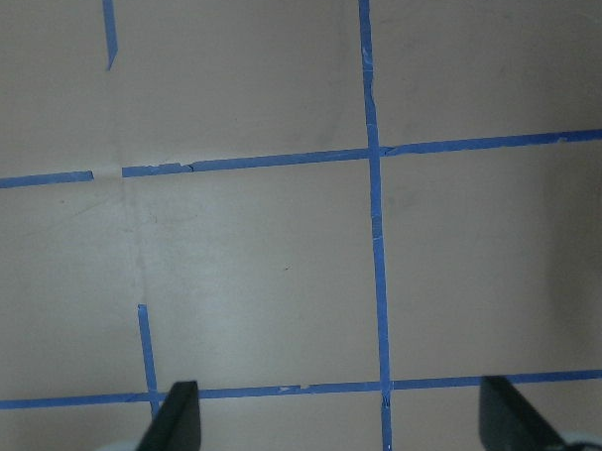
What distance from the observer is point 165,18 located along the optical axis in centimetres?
43.9

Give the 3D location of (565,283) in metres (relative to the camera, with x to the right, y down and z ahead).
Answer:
(0.264, 0.058, 0.458)

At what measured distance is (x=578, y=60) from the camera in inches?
16.81

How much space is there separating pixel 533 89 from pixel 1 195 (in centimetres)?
53.7

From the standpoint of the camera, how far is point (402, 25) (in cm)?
43.0

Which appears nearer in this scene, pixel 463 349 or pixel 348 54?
pixel 348 54

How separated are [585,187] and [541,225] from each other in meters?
0.055

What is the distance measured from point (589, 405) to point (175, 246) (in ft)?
1.504

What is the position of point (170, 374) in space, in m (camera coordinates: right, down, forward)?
(-0.139, 0.158, 0.492)

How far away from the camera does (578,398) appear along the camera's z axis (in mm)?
474

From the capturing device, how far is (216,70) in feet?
1.456

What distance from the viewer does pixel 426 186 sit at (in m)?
0.451

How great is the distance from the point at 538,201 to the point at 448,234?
91 millimetres

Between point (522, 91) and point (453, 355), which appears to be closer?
point (522, 91)

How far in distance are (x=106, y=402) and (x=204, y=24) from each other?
0.407 metres

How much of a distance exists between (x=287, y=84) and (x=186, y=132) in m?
0.109

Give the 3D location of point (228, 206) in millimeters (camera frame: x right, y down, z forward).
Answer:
(-73, -19, 463)

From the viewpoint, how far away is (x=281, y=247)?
0.466 meters

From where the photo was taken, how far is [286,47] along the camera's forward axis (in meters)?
0.438

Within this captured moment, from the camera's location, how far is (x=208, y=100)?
17.65 inches
